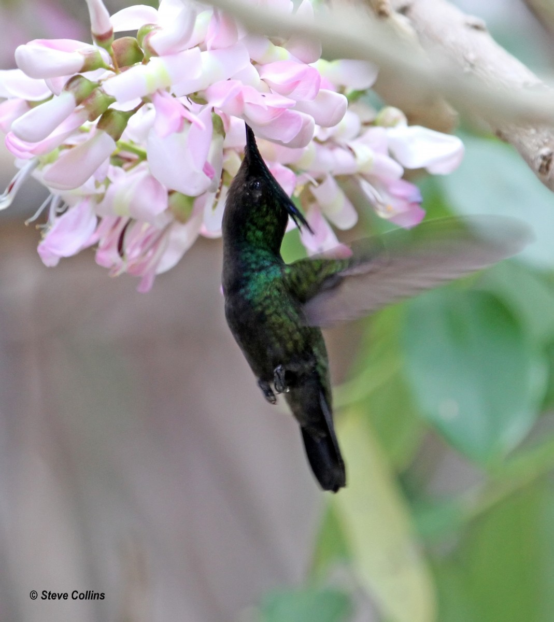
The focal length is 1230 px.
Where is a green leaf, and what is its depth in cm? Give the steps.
Pixel: (473, 370)
Opposite edges: (438, 290), (508, 450)
Size in pixels = √((508 - 438)² + (450 - 290)²) = 175 px
True size ≈ 4.9 cm
Depth = focal length · true size / size in pixels = 1230 · 4.9 / 175 = 34.4 cm
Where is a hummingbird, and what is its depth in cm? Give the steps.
Pixel: (329, 292)
Opposite edges: (237, 341), (513, 220)
Size in pixels = √((513 - 237)² + (341 - 220)²) = 301 px
True size ≈ 6.3 cm
Depth = focal length · true size / size in pixels = 1230 · 6.3 / 301 = 25.7 cm
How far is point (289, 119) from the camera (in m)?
0.221
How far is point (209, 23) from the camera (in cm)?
22.3
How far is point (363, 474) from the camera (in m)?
0.384
